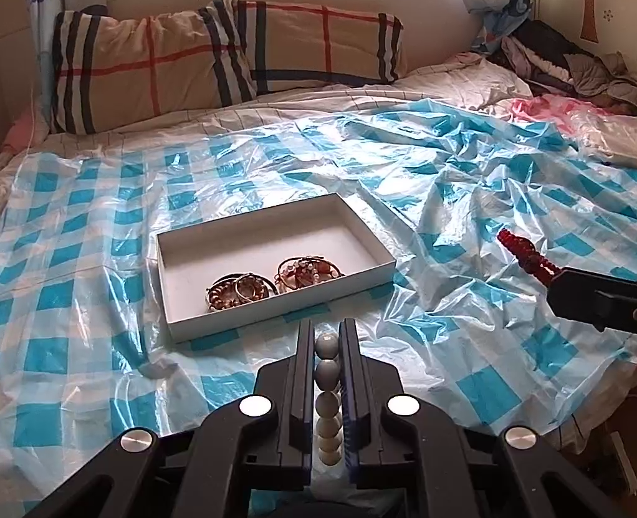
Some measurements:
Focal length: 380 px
camera range to the spot at pixel <522, 214>: 574mm.
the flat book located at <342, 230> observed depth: Not in view.
3D dist the plastic sheet located at <479, 177> to the spot at pixel <414, 318>: 408mm.
white shallow box pixel: <180, 296>
